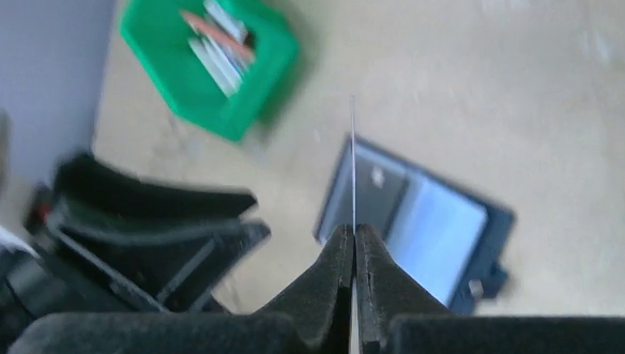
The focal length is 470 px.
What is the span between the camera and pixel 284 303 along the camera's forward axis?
84 millimetres

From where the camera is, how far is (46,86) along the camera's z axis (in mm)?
707

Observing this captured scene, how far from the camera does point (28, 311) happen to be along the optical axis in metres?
0.282

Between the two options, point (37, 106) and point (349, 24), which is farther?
point (37, 106)

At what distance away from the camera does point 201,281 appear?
11.84 inches

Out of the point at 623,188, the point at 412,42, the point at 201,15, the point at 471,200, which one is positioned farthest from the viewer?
the point at 201,15

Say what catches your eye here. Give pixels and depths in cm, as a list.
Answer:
- card holder (432,225): 34.8 cm

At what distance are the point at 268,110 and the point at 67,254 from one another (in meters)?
0.257

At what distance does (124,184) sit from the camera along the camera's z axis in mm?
313

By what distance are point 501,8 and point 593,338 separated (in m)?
0.340

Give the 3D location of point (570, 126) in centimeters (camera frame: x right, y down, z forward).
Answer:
(17.2, -3.4, 29.3)

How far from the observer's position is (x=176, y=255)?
28.9 cm

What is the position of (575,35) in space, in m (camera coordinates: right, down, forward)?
(0.173, -0.093, 0.290)

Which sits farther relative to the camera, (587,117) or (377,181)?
(377,181)

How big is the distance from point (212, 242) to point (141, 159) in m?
0.390

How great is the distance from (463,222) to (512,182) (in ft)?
0.147

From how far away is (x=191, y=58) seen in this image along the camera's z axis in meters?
0.532

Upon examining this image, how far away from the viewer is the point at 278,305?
0.272 ft
